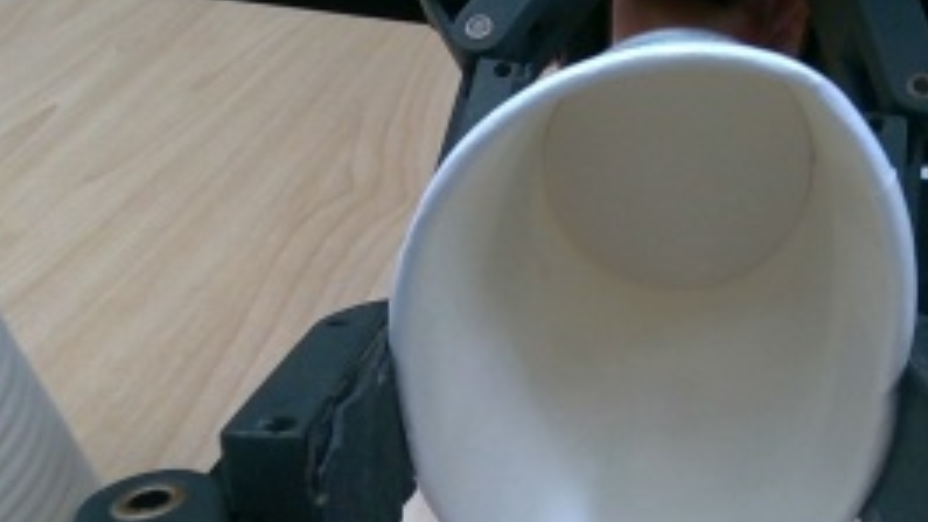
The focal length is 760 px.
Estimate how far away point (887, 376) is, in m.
0.091
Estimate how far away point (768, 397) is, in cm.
11.5
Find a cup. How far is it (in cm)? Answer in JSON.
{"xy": [660, 317], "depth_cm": 14.3}
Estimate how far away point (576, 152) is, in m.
0.132
